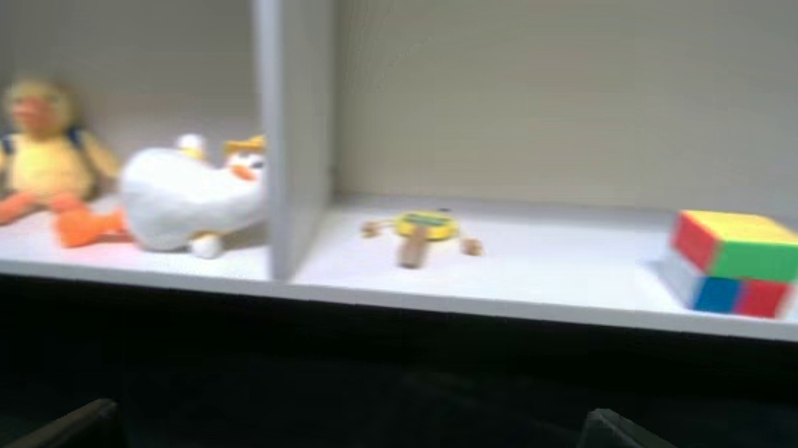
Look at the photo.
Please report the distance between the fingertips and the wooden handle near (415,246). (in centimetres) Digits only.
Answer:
27.5
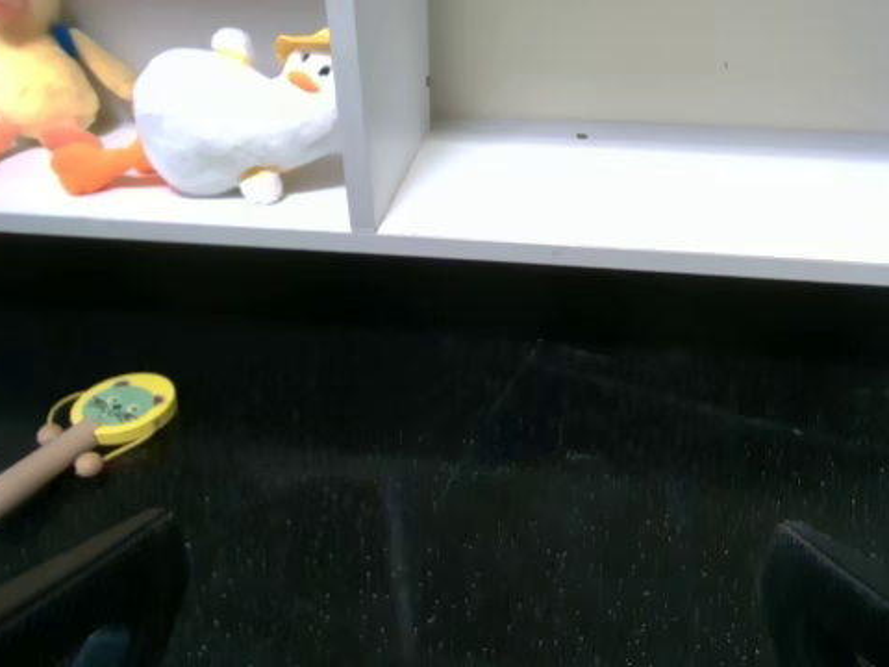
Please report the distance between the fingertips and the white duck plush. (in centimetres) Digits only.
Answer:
27.8
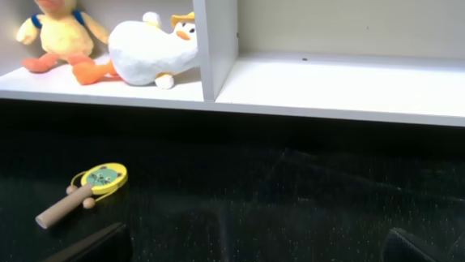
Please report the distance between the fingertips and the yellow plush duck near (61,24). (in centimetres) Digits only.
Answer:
44.2
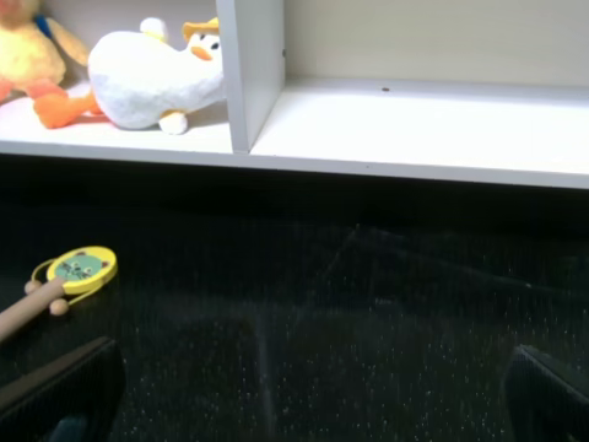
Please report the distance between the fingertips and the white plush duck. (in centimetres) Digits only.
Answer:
27.8
